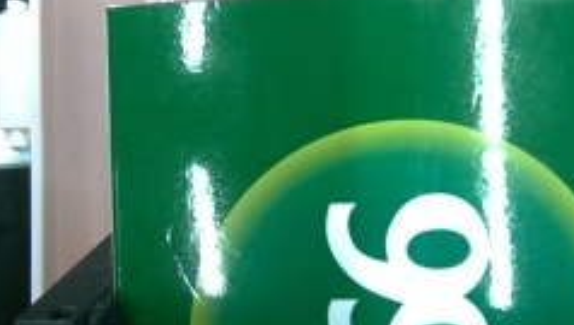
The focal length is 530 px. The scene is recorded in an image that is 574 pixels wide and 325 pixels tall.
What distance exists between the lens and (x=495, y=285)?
6.5 centimetres

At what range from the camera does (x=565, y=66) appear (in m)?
0.07

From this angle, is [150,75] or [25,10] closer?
[150,75]

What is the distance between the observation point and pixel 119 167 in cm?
7.1

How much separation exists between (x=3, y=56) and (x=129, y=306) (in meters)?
0.11

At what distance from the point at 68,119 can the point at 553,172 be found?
0.14 m

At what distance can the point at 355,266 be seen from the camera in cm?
6.6

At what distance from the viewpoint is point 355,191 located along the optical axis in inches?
2.62

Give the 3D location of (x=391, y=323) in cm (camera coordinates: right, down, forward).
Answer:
(1.4, 2.1, 6.6)

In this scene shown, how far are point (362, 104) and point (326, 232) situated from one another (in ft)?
0.06

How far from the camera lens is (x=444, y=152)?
66mm

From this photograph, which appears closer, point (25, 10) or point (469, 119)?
point (469, 119)

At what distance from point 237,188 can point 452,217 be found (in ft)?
0.09

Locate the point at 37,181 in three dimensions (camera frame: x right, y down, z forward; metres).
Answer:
(-0.066, 0.006, 0.147)

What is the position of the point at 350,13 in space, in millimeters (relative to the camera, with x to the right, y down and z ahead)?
(8, -19, 67)

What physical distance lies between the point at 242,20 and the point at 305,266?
0.03m

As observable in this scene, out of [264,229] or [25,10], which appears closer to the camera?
[264,229]

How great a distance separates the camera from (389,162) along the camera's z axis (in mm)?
66

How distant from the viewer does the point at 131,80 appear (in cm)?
7.1

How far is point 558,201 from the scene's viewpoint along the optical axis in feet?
0.21
